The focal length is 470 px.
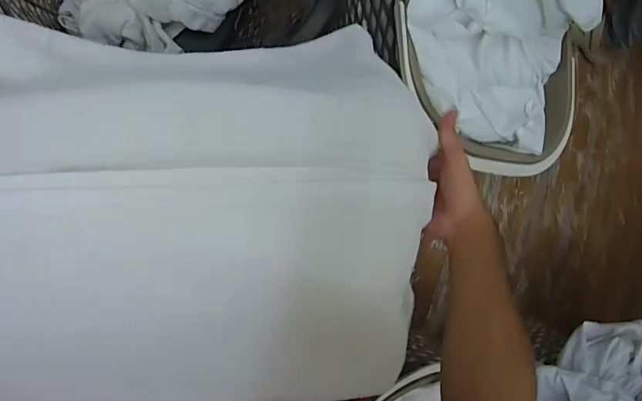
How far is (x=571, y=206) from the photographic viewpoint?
4.030 feet

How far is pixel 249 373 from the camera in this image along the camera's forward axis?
36.3cm

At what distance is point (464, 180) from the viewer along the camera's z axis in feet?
1.609

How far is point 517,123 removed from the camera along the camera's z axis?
1.965 feet

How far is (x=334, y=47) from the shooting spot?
0.475 meters

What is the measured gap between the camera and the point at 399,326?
44.3 cm

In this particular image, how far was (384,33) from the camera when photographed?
61.3 centimetres

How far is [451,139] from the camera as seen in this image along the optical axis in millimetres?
501
